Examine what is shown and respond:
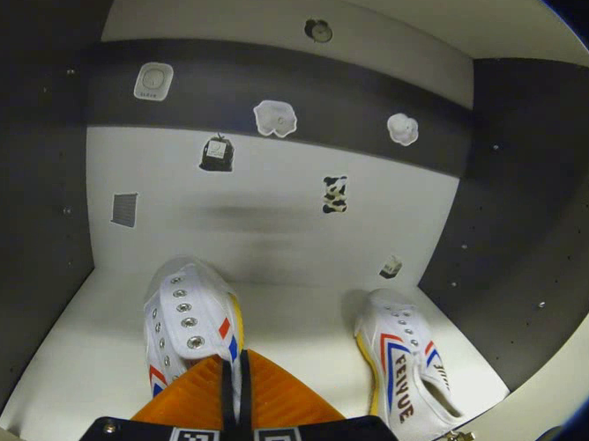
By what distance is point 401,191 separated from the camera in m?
0.35

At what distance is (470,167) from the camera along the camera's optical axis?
34.9 cm

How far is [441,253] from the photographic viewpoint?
1.291 ft

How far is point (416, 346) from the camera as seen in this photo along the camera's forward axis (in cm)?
21.2

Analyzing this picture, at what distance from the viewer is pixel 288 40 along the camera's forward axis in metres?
0.24

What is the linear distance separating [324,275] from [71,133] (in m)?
0.35

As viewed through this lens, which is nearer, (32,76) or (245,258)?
(32,76)

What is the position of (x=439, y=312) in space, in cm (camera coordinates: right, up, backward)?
(22.3, -14.7, -36.0)

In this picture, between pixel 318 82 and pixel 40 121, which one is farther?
pixel 318 82

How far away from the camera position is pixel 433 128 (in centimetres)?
32.4

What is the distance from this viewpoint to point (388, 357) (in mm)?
208

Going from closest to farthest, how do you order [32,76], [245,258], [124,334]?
[32,76], [124,334], [245,258]

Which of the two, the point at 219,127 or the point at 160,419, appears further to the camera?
the point at 219,127

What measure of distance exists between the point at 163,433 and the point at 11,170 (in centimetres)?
20.6

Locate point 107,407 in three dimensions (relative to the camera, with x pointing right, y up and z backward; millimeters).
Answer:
(-125, -156, -126)

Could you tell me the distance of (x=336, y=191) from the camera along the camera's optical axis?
1.052 ft

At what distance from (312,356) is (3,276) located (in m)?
0.28

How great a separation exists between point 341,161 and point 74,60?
0.30 metres

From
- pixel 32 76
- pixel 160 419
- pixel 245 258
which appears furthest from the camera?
pixel 245 258

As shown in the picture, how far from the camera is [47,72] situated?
0.13m

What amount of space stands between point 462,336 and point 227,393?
0.35 metres

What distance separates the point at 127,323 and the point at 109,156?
19.1 centimetres

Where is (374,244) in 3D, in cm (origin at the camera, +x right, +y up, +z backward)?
(10.8, -3.5, -36.7)
